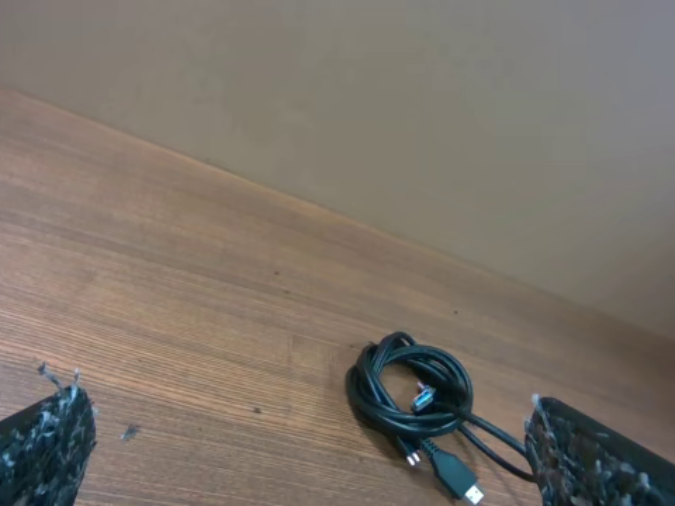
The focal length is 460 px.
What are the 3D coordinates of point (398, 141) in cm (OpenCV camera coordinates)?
(7.9, -14.6, 60.2)

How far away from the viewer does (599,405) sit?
518 mm

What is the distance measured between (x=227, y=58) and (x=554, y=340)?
1.787ft

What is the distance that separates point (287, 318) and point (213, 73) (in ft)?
1.070

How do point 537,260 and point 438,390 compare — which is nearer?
point 438,390

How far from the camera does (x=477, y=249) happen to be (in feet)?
2.285

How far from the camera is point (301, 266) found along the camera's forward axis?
0.483 meters

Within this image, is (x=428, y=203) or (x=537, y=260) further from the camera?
(x=537, y=260)

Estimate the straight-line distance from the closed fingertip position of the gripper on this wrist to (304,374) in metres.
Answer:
0.266

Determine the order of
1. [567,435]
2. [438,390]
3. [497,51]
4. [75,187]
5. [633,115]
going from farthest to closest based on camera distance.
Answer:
[633,115] > [497,51] > [75,187] > [438,390] > [567,435]

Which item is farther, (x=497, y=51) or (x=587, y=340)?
(x=587, y=340)

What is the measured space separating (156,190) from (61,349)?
0.245 metres

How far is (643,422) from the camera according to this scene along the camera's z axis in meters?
0.528

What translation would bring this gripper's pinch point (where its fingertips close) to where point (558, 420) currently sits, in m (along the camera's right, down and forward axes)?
(0.047, -0.002, -0.008)

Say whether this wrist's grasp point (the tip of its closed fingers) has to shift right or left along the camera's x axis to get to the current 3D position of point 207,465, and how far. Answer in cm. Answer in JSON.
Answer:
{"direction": "left", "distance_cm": 6.9}

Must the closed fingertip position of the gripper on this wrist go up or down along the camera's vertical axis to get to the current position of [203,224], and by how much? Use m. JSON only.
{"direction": "up", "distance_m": 0.064}

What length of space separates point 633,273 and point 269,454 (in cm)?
69.2

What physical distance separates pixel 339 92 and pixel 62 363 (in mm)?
434

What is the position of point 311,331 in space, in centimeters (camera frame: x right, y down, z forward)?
(-2.3, 6.9, 40.2)

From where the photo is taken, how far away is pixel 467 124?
0.597 metres

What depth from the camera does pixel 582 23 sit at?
54.6 cm

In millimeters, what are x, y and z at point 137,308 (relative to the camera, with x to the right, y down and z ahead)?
(-149, 41, 331)

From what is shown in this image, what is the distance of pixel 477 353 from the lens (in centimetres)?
49.2

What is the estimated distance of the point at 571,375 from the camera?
54.5cm

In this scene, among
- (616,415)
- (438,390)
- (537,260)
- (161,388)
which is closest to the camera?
(161,388)

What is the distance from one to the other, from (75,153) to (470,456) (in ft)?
1.572

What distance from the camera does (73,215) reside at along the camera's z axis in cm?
38.6
